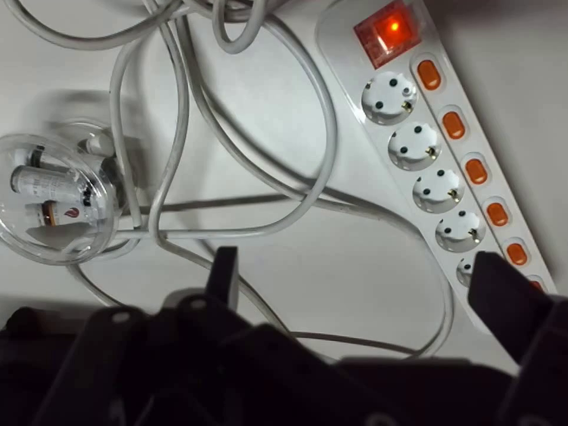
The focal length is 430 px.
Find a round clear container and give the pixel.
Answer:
[51,198]

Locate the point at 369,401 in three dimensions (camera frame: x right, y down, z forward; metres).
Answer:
(0.014, 0.032, 0.074)

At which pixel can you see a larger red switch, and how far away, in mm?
(393, 30), 294 mm

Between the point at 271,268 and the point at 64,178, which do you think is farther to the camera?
the point at 271,268

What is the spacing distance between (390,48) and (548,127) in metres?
0.153

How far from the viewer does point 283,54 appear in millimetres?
345

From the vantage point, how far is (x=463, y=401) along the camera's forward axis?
0.086 m

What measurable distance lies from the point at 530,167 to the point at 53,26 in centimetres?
41.1

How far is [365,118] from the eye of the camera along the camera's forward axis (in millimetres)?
324

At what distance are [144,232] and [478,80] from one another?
315 mm

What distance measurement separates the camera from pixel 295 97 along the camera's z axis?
1.180 feet

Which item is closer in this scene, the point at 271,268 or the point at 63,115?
the point at 63,115

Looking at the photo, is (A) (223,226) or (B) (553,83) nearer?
(B) (553,83)

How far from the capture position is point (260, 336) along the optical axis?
0.094 metres

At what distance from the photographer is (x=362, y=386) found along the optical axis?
7.9cm

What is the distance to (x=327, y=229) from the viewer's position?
1.359ft

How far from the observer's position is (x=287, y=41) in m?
0.334

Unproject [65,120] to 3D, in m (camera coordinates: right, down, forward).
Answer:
(-0.199, -0.084, 0.392)

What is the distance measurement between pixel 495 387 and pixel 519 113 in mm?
316
